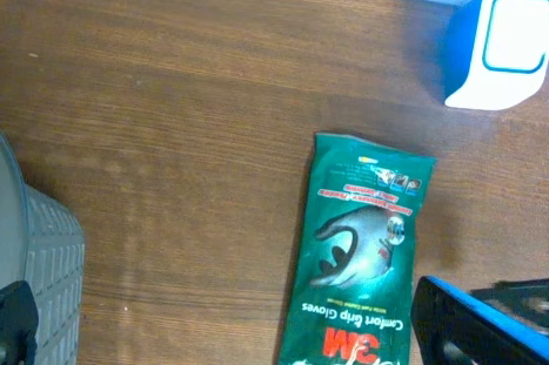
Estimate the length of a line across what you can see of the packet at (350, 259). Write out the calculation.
Actual size: about 12.7 cm
Edge pixels: (298, 253), (411, 268)
Apparent size = sqrt((411 - 298)^2 + (268 - 253)^2) = 114 px
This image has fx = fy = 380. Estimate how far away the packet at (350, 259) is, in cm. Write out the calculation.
Depth = focal length * actual size / apparent size = 380 * 12.7 / 114 = 42.3 cm
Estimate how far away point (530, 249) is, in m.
0.461
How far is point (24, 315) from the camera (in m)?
0.090
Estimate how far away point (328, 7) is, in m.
0.486
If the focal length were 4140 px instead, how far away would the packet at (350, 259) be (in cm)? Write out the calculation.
Depth = focal length * actual size / apparent size = 4140 * 12.7 / 114 = 461.2 cm
